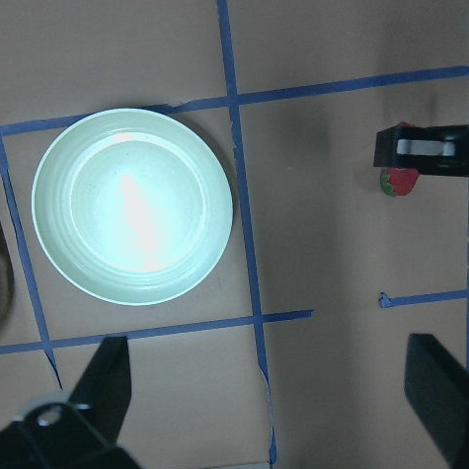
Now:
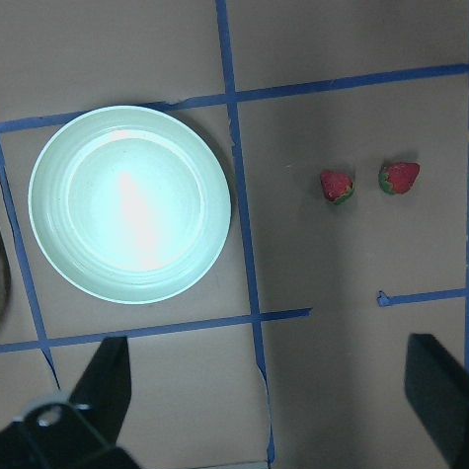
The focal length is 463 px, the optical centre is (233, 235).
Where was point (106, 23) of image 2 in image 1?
[108, 26]
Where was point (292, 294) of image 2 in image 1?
[294, 296]
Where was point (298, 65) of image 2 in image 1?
[300, 68]
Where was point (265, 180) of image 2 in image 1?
[266, 182]
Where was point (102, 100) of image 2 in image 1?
[104, 103]
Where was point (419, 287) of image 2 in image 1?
[420, 289]
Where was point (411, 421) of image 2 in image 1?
[412, 422]
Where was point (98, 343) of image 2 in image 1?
[99, 343]
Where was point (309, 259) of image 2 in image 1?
[311, 260]
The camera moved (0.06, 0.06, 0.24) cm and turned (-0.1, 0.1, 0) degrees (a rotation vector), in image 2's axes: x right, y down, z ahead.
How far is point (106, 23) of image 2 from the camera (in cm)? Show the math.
In image 1: (108, 26)
Lens distortion: small
With the camera's turn undone = (108, 26) rotated by (0.1, -0.1, 0) degrees = (107, 25)
Disparity in y = 25 − 23 = 2 px, too small to triangulate
Estimated depth ≈ 43.0 cm
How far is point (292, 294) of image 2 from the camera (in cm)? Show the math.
In image 1: (294, 296)
Lens distortion: small
With the camera's turn undone = (294, 296) rotated by (0.1, -0.1, 0) degrees = (293, 295)
Disparity in x = 293 − 292 = 1 px, too small to triangulate
Estimated depth ≈ 50.8 cm
